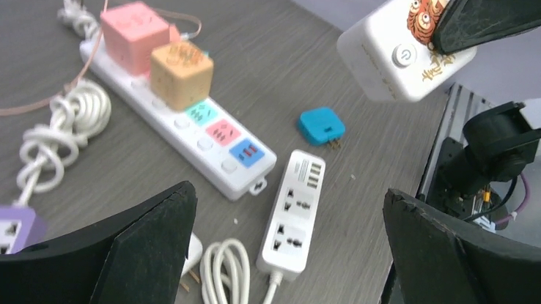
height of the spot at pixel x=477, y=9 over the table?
0.295 metres.
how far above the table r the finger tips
0.223 metres.
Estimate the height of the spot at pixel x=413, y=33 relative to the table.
0.276 metres.
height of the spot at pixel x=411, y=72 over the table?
0.261 metres.
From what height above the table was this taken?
0.348 metres.
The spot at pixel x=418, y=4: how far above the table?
0.286 metres.
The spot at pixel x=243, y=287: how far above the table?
0.031 metres.
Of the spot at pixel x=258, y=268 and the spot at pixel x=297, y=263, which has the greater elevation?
The spot at pixel x=297, y=263.
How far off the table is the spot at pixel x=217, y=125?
0.030 metres.
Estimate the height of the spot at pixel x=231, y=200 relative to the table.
0.000 metres.
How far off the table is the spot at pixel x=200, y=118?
0.030 metres.
